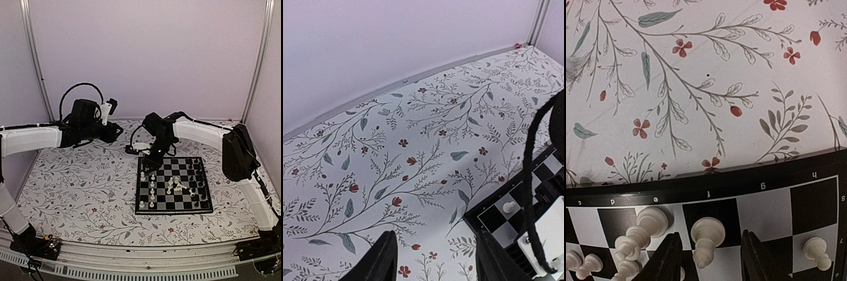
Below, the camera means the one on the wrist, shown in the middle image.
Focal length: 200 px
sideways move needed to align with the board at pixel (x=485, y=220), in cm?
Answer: About 6.9 centimetres to the right, I think.
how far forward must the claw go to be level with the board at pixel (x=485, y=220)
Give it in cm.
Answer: About 12.6 centimetres.
